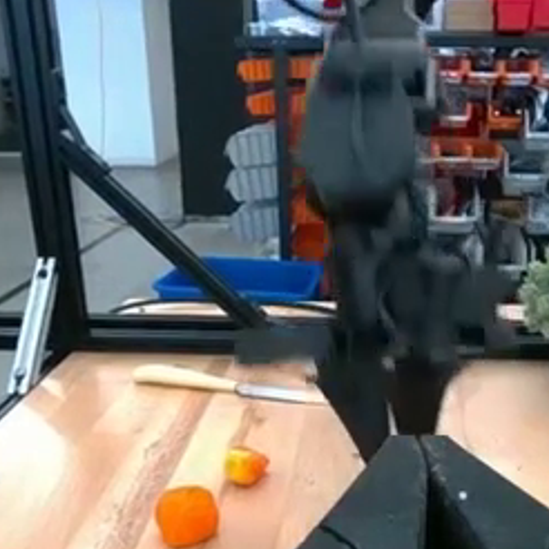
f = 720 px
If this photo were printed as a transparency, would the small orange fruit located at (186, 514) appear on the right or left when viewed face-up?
left

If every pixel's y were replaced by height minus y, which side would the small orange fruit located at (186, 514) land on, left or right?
left

